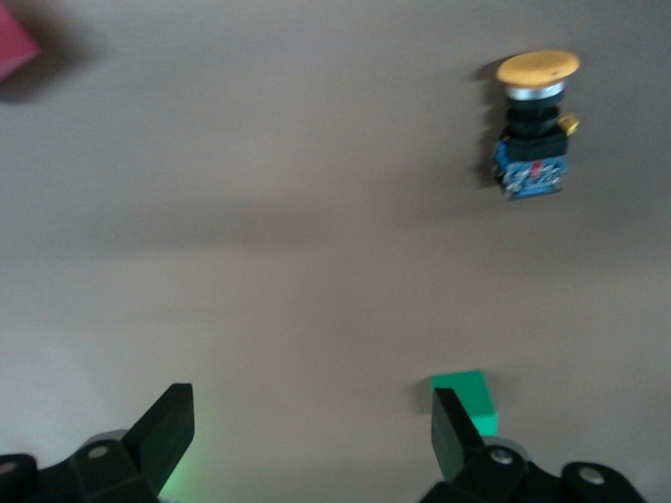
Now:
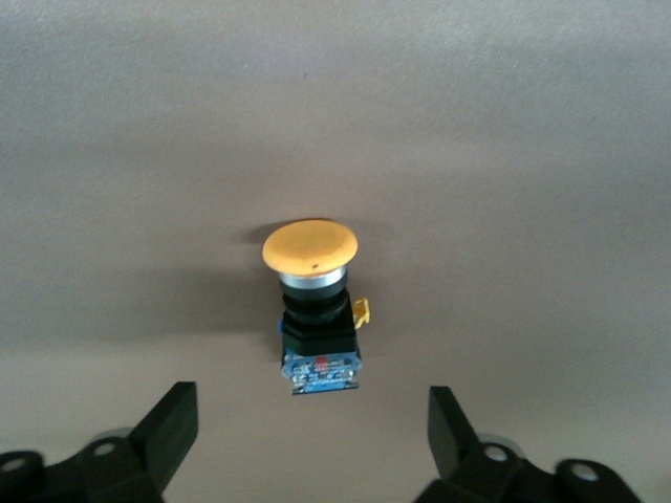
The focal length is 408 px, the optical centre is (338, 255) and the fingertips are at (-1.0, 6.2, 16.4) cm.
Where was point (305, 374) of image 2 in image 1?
[521, 180]
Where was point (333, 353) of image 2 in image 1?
[548, 158]
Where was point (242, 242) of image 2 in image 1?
[471, 81]
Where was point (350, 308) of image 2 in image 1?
[559, 121]
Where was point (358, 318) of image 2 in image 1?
[567, 128]
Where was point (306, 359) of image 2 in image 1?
[525, 166]
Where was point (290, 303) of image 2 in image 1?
[515, 117]
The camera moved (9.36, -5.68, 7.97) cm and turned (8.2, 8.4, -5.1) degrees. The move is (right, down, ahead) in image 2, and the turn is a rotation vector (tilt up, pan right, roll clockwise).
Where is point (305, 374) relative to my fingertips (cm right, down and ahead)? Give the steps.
Same point in image 1: (521, 180)
Lens distortion: small
Corrected for the turn = (521, 180) rotated by (-8.2, -8.4, 5.1) degrees = (454, 254)
Parallax in x = 454 - 305 = 149 px
Pixels from centre = 454 - 338 = 116 px
Depth = (focal length * move right - pixels from centre * move ahead) / parallax = (408 * 9.36 - 116 * 7.97) / 149 = (3818.88 - 924.52) / 149 = 2894.36 / 149 = 19.4 cm
Right of the camera = (x - centre x) * depth / focal length = (305 - 338) * 19.4 / 408 = -1.6 cm
Down from the camera = (y - centre y) * depth / focal length = (374 - 255) * 19.4 / 408 = 5.7 cm
From the fingertips = (right, down, depth) - fingertips = (-1.6, 5.7, 19.4) - (-1.0, 6.2, 16.4) = (-0.6, -0.5, 3.0) cm
If I closed now, would that point be between the fingertips? no
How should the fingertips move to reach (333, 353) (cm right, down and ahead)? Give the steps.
Same point in image 1: (548, 158)
Lens distortion: small
Corrected for the turn = (548, 158) rotated by (-8.2, -8.4, 5.1) degrees = (478, 237)
Parallax in x = 478 - 333 = 145 px
Pixels from centre = 478 - 338 = 140 px
Depth = (focal length * move right - pixels from centre * move ahead) / parallax = (408 * 9.36 - 140 * 7.97) / 145 = (3818.88 - 1115.8) / 145 = 2703.08 / 145 = 18.6 cm
Right of the camera = (x - centre x) * depth / focal length = (333 - 338) * 18.6 / 408 = -0.2 cm
Down from the camera = (y - centre y) * depth / focal length = (353 - 255) * 18.6 / 408 = 4.5 cm
From the fingertips = (right, down, depth) - fingertips = (-0.2, 4.5, 18.6) - (-1.0, 6.2, 16.4) = (0.8, -1.7, 2.2) cm
If I closed now, would that point be between the fingertips? no
